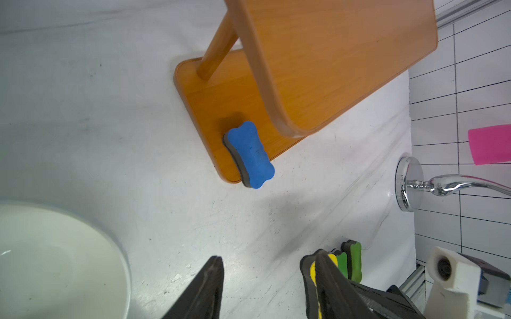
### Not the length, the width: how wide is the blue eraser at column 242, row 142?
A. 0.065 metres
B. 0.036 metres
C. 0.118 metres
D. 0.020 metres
B

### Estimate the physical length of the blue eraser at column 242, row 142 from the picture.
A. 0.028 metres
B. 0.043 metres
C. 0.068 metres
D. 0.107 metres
C

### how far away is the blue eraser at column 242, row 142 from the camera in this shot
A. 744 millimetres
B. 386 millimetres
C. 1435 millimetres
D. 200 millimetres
D

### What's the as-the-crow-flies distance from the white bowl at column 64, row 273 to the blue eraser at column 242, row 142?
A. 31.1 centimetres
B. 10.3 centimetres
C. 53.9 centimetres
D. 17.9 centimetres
D

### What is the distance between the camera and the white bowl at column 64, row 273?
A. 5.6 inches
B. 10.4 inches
A

